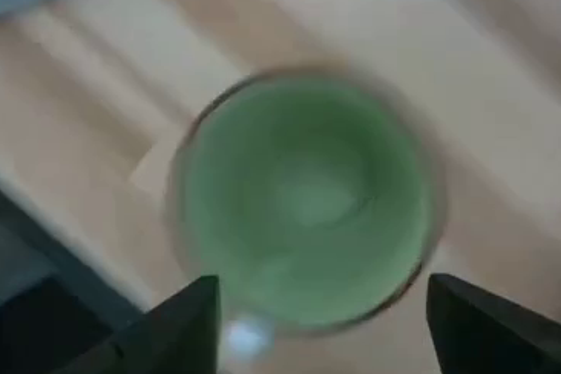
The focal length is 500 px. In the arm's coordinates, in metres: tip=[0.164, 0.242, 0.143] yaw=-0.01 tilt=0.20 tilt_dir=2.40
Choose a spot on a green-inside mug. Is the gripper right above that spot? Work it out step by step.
Green-inside mug: at (307, 203)
Spot straight below the gripper: (340, 177)
Gap right in the picture: about -0.016 m
Gap up in the picture: about -0.013 m
Picture right, in the arm's axes = (cos(yaw), sin(yaw)) = (cos(-0.01), sin(-0.01)) = (1.000, -0.010)
Picture up, in the arm's axes = (-sin(yaw), cos(yaw)) = (0.010, 1.000)
Move = gap right * picture right + gap up * picture up = -0.016 * (1.000, -0.010) + (-0.013) * (0.010, 1.000) = (-0.016, -0.013) m
Goal = tip + move = (0.164, 0.242) + (-0.016, -0.013) = (0.148, 0.229) m
Distance to move = sqrt((-0.016)^2 + (-0.013)^2) = 0.021 m
Lined up (within 0.02 m)? 0.021 >= 0.02, so no
